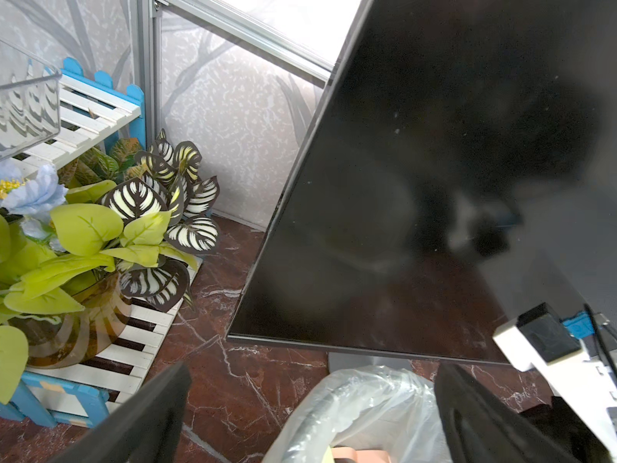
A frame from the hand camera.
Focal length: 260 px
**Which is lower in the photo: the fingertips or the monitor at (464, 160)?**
In the photo, the fingertips appear lower than the monitor at (464, 160).

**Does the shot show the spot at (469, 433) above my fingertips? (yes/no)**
No.

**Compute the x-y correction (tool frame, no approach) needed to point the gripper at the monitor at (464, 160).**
For the TCP to aim directly at the monitor at (464, 160), the required in-plane correction is 8.7 cm to the right and 5.4 cm up.

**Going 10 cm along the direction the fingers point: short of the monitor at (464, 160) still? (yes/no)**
No.

